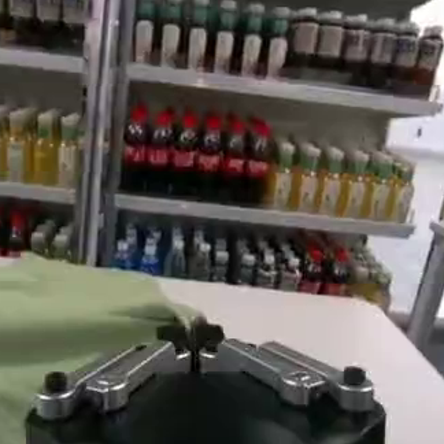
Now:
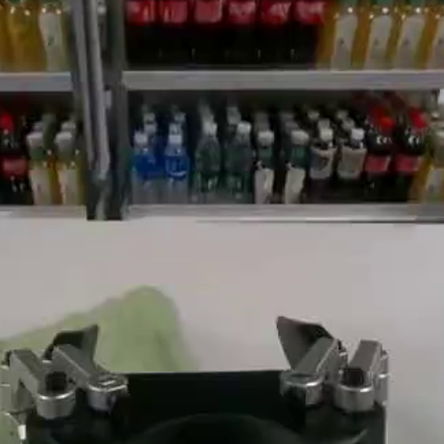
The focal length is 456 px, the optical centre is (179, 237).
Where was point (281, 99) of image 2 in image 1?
[238, 229]
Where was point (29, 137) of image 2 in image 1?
[33, 235]
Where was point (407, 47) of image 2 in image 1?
[329, 201]
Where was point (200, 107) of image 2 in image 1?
[173, 228]
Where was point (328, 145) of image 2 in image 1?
[270, 268]
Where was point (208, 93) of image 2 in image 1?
[180, 218]
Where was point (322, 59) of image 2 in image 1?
[267, 202]
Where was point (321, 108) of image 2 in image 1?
[270, 240]
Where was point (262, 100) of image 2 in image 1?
[223, 228]
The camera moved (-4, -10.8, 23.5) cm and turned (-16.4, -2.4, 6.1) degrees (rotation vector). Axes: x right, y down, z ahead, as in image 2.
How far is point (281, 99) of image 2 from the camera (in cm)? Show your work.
In image 1: (238, 229)
Lens distortion: small
Without the rotation = (238, 229) rotated by (16.4, 2.4, -6.1) degrees = (253, 86)
Parallax in x = 253 - 281 = -28 px
Pixels from centre = 253 - 179 = 74 px
Depth = (focal length * move right - pixels from centre * move ahead) / parallax = (456 * (-4) - 74 * 23.5) / (-28) = (-1824 - 1739) / (-28) = -3563 / (-28) = 127.2 cm
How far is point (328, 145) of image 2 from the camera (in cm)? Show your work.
In image 1: (270, 268)
Lens distortion: small
Without the rotation = (270, 268) rotated by (16.4, 2.4, -6.1) degrees = (288, 124)
Parallax in x = 288 - 328 = -40 px
Pixels from centre = 288 - 179 = 109 px
Depth = (focal length * move right - pixels from centre * move ahead) / parallax = (456 * (-4) - 109 * 23.5) / (-40) = (-1824 - 2561.5) / (-40) = -4385.5 / (-40) = 109.6 cm
